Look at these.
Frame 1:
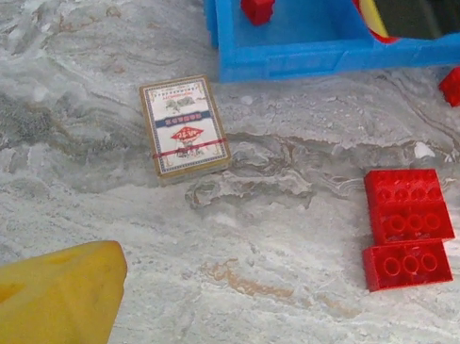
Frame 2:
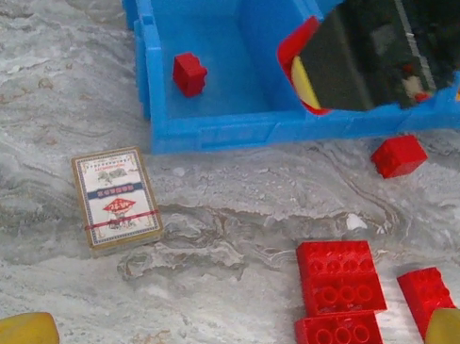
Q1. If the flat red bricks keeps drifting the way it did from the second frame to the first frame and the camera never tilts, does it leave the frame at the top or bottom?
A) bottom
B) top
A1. B) top

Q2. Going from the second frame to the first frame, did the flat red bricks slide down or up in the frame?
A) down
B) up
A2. B) up

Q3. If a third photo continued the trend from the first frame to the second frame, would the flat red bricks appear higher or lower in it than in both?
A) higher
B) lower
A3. B) lower

